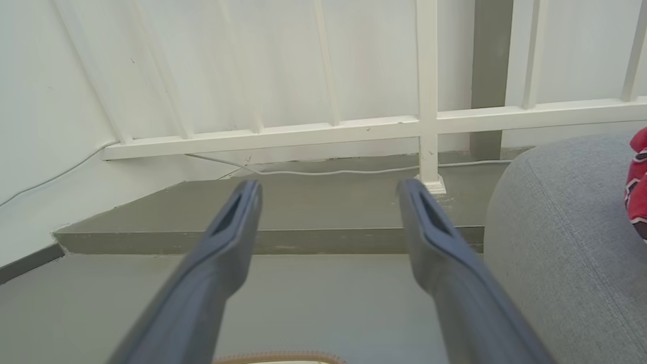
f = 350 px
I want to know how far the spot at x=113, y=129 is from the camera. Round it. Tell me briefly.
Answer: Depth: 36in.
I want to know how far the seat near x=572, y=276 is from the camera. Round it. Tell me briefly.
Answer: Depth: 12in.
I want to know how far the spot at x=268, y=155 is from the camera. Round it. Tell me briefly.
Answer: Depth: 45in.
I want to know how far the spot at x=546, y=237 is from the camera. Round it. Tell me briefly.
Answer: Depth: 14in.
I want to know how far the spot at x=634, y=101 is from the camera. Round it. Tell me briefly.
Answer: Depth: 26in.
